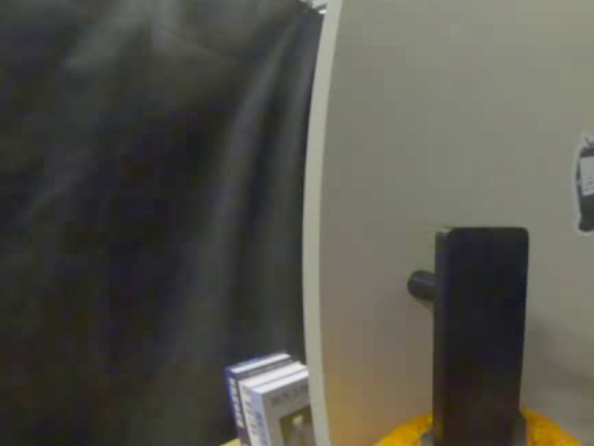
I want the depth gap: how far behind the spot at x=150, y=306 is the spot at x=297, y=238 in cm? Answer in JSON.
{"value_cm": 26.6}

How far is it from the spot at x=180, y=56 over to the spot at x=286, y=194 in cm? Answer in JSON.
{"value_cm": 47.7}

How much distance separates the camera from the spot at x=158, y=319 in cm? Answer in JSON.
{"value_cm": 92.9}

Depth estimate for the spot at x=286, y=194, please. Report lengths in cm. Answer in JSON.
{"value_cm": 116.3}

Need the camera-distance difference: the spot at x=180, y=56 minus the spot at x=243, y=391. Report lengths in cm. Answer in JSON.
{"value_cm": 18.2}

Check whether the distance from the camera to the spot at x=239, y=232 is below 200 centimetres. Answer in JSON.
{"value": true}

